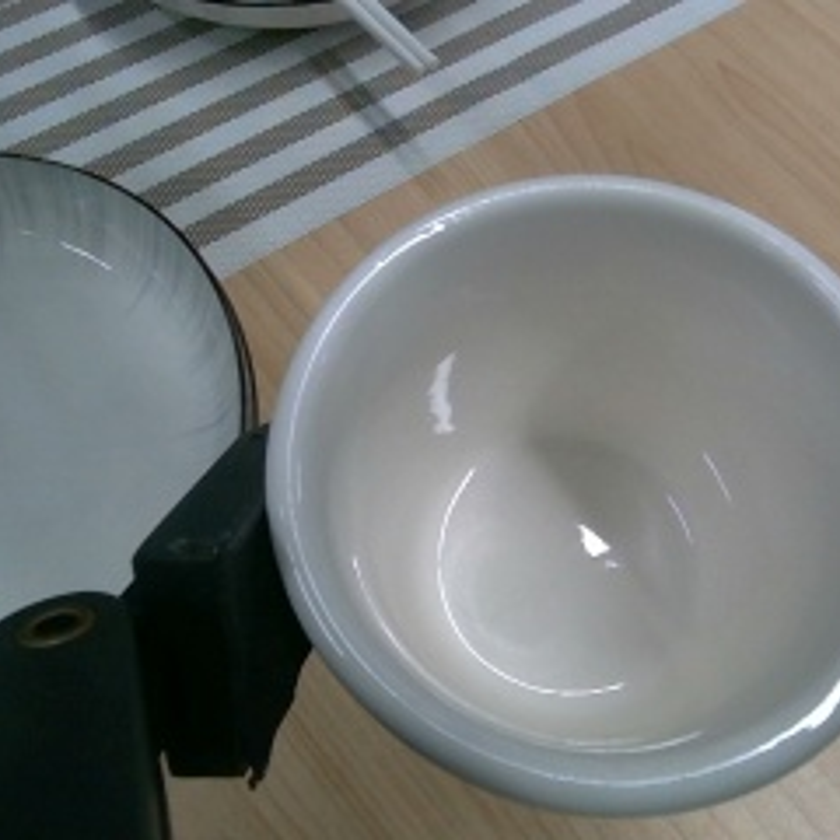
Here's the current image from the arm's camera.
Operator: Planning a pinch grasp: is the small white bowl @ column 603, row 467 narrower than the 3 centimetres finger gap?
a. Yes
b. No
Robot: b
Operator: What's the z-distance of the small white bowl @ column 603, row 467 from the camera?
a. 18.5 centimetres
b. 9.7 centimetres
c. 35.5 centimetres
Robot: b
